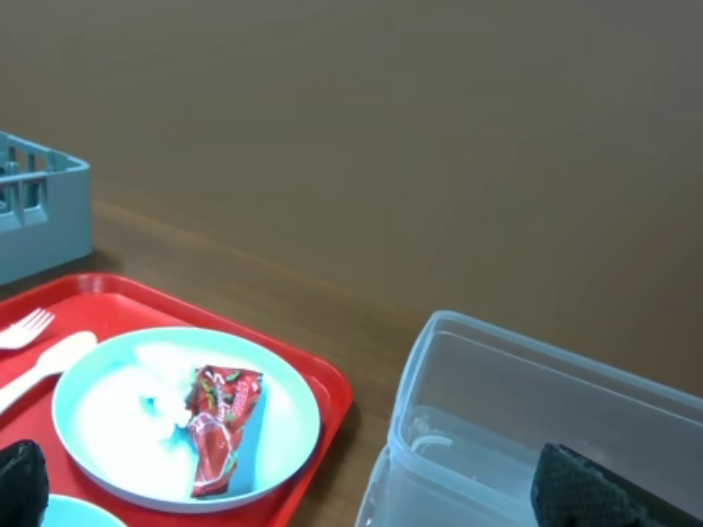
Question: I want to know how far the light blue bowl near (x=140, y=465) is from the camera. Report lengths in inches.
Answer: Close to 12.4 inches.

Question: The light blue bowl near (x=140, y=465): how wide? Report lengths in inches.
Answer: Just about 7.0 inches.

Question: I want to know how far the red tray is from the camera. Report lengths in inches.
Answer: Estimated at 19.0 inches.

